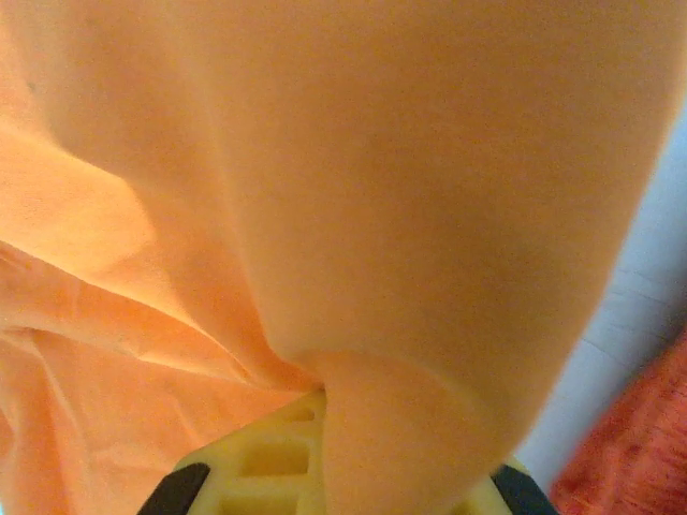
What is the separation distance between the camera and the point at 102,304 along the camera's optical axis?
0.153m

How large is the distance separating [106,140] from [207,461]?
107 mm

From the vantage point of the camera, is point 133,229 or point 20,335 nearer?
point 133,229

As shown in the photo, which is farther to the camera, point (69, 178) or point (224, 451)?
point (69, 178)

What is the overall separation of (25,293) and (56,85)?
0.254 ft

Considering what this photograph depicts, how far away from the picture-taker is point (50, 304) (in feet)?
0.507

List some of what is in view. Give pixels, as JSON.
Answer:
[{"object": "cloth", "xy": [354, 194]}]

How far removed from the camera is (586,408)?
0.675 feet

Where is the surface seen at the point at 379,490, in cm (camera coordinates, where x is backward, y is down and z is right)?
(-5.6, 3.1, 0.6)

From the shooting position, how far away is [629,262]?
0.603 feet

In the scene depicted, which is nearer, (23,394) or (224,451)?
(224,451)

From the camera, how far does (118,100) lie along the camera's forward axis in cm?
12.5

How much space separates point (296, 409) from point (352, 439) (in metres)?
0.016

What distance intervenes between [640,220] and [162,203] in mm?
190

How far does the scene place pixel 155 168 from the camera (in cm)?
13.0

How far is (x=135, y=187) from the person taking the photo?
13.2cm

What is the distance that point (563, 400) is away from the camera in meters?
0.205

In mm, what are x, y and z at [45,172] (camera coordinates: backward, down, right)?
(-131, -27, -92)
